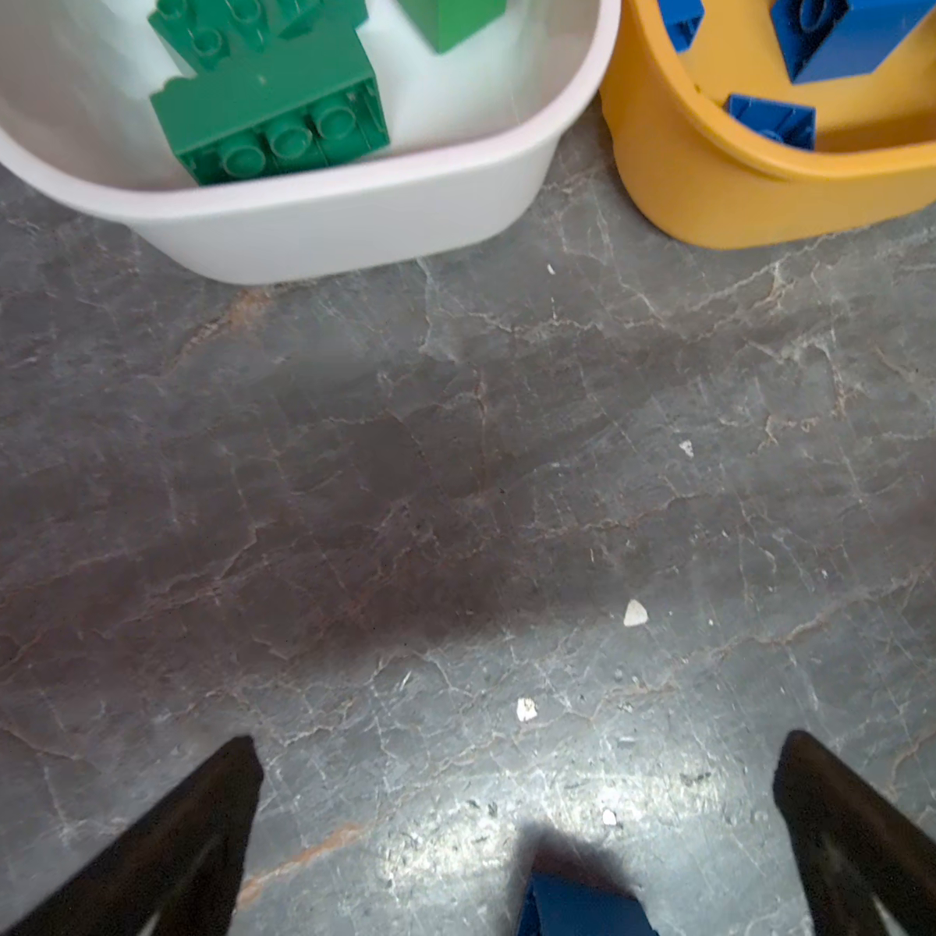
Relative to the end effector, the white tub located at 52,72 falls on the left.
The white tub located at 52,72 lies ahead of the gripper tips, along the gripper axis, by 0.115 m.
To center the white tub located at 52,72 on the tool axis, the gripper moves 0.126 m left and 0.113 m up.
